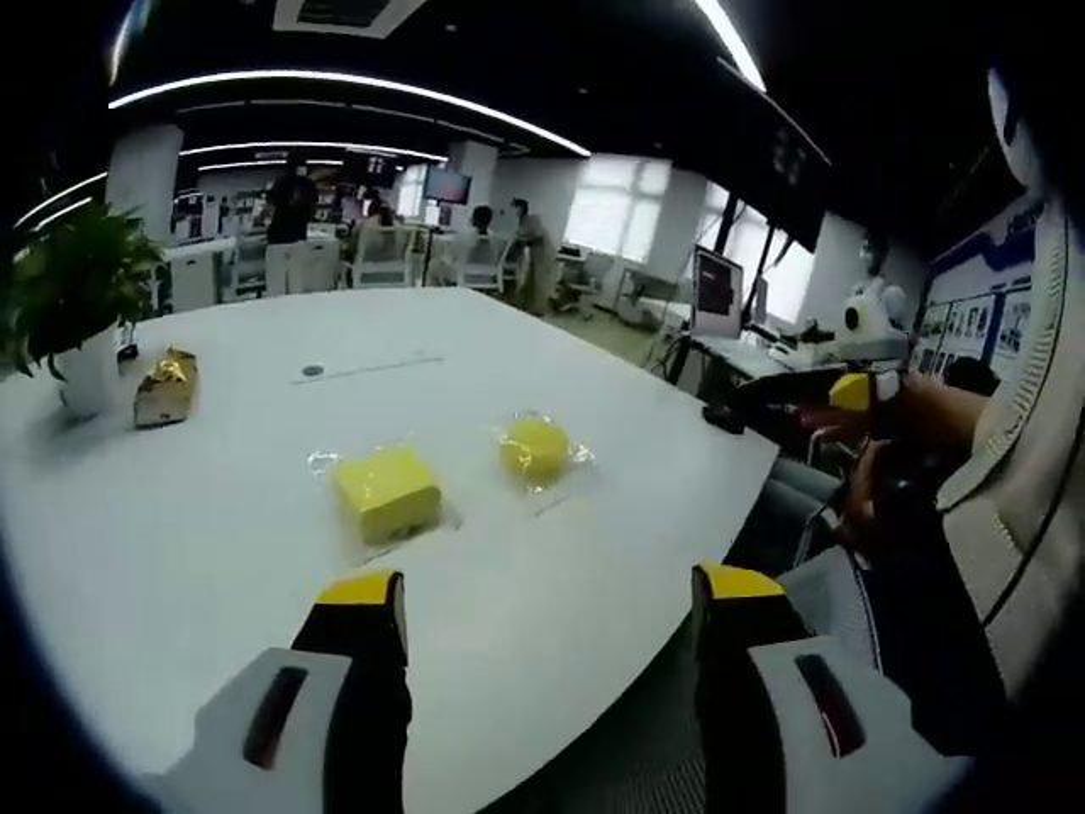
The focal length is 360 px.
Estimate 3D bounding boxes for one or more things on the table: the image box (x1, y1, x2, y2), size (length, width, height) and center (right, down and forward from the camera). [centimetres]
- yellow square block: [331, 448, 441, 541], [8.4, 7.5, 4.2], [-14.9, 8.6, 31.1] cm

